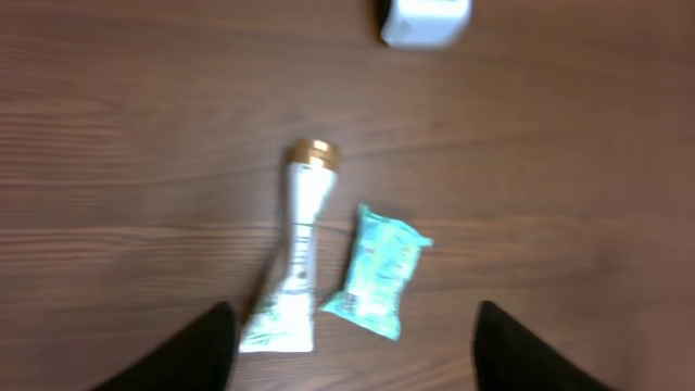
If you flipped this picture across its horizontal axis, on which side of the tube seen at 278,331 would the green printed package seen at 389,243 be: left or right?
right

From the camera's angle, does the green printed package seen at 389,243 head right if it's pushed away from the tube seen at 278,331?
yes

